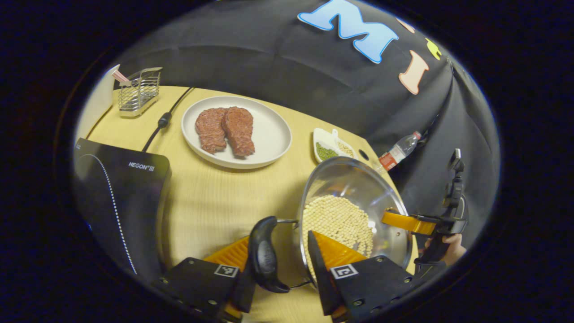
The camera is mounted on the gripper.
[request] What is the distance between the camera and the spot at x=338, y=127?
[reply] 22.5 inches or so.
[request] Which of the spot at x=189, y=198 and the spot at x=299, y=108 is at the front, depth-wise?
[reply] The spot at x=189, y=198, I think.
[request] How far away from the viewer does the spot at x=202, y=88 sit?
[reply] Roughly 11.9 inches.
[request] Along the viewing direction, how far away is the spot at x=324, y=194?
[reply] I'd say 9.6 inches.
[request] am i right that the spot at x=250, y=92 is further from camera than the spot at x=337, y=139
[reply] no
